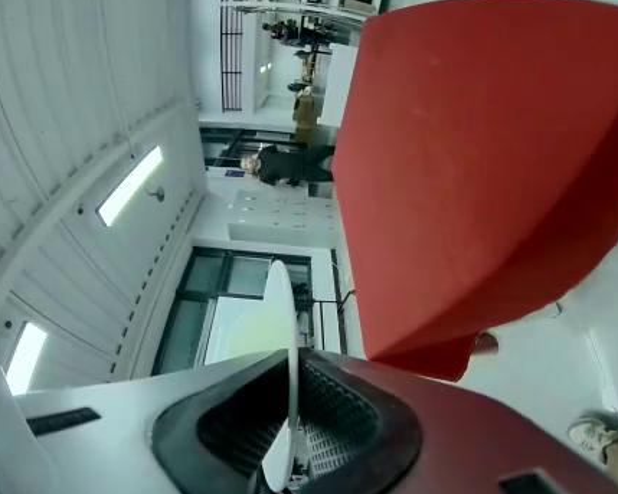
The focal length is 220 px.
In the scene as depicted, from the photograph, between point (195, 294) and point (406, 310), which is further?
point (195, 294)

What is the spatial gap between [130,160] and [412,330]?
3.001m

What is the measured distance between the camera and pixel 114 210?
147.1 cm

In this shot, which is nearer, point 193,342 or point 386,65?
point 386,65

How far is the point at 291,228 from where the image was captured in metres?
3.271

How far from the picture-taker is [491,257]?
173 mm

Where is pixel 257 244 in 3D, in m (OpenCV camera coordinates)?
(-0.866, -0.048, 3.539)

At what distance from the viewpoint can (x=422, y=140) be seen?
0.942ft

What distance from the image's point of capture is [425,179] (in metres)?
0.284

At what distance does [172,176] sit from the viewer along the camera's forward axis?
3019 millimetres

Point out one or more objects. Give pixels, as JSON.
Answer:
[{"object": "red table", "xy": [507, 138]}, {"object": "plate", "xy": [280, 340]}]

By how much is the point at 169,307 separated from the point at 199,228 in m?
1.447

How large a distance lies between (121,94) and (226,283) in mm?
2974

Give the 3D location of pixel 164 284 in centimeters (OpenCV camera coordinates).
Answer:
(-205.5, 54.4, 270.2)

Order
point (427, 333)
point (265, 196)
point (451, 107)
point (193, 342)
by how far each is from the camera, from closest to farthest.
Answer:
1. point (451, 107)
2. point (427, 333)
3. point (193, 342)
4. point (265, 196)

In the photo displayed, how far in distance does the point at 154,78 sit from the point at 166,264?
2.618 m

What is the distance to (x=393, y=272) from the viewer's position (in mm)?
357

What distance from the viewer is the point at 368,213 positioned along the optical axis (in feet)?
1.610
